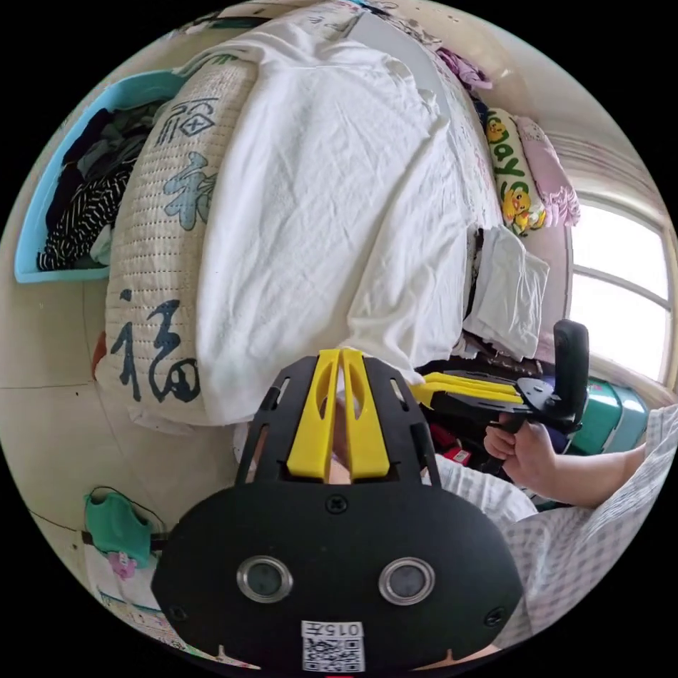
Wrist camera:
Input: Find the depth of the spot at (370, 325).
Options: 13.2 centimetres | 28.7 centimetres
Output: 28.7 centimetres
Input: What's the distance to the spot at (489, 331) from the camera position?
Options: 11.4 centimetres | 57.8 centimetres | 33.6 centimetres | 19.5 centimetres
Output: 57.8 centimetres
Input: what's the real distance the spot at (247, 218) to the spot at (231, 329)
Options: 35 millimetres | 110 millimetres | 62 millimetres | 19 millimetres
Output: 110 millimetres
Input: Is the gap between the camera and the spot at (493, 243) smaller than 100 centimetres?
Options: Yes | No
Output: Yes
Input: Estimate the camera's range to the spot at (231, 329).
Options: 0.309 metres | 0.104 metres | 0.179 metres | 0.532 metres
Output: 0.179 metres
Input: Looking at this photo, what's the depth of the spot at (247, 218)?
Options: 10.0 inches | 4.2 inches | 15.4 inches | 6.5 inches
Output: 6.5 inches
